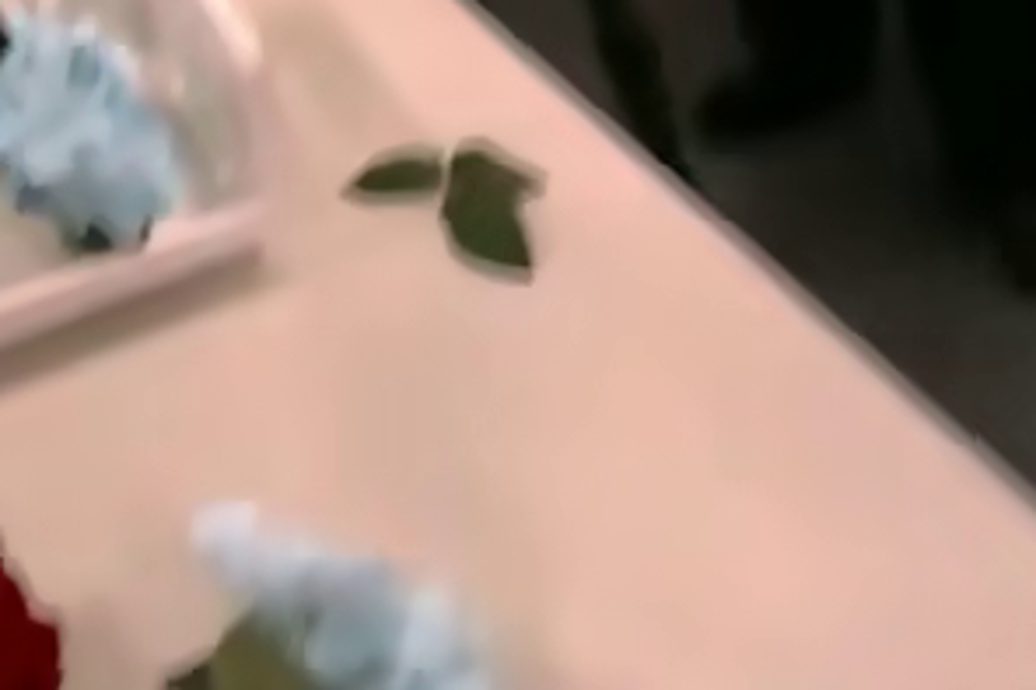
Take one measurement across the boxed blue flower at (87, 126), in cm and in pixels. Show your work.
Physical size ≈ 10.7 cm
Edge pixels: (26, 213), (132, 64)
Size in the image = √((132 − 26)² + (213 − 64)²) = 183 px
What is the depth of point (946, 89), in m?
1.661
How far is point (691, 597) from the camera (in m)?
0.538
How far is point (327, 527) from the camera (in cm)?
60.0
